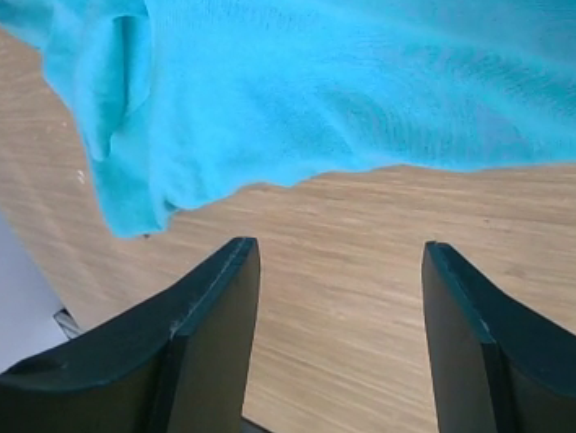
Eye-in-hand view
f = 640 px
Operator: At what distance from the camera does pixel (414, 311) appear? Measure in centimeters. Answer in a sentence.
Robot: The estimated depth of pixel (414, 311) from the camera is 30.8 centimeters.
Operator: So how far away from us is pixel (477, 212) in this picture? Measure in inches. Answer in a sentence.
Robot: Pixel (477, 212) appears at a camera distance of 9.3 inches.
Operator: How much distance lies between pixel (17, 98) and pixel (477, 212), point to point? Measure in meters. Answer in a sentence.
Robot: Pixel (477, 212) lies at a distance from pixel (17, 98) of about 0.412 meters.
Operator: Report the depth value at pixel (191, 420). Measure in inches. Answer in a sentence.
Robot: Pixel (191, 420) appears at a camera distance of 3.6 inches.
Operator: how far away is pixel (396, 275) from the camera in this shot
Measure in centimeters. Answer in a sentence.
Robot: The camera is separated from pixel (396, 275) by 30.1 centimeters.
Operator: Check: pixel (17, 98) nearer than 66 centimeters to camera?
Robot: Yes.
